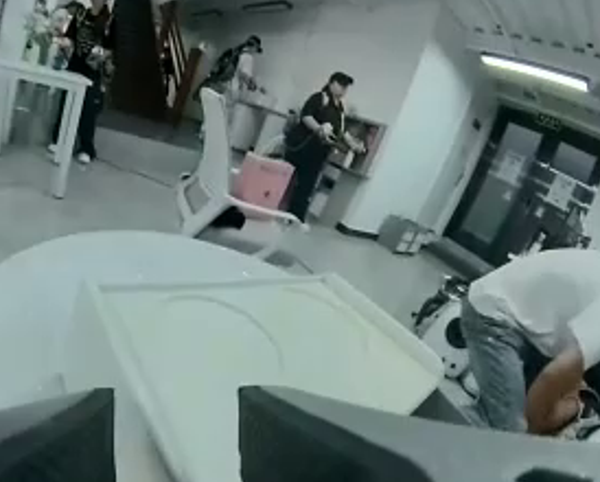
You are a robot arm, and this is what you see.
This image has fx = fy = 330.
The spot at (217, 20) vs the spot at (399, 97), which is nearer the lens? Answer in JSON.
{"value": "spot at (399, 97)"}
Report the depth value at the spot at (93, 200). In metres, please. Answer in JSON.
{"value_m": 1.87}
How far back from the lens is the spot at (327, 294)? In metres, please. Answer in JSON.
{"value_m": 0.31}
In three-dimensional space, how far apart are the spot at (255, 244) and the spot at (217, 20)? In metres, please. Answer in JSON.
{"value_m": 6.29}
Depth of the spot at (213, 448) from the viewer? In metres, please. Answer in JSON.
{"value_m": 0.12}
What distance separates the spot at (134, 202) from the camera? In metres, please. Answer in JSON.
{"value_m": 2.17}
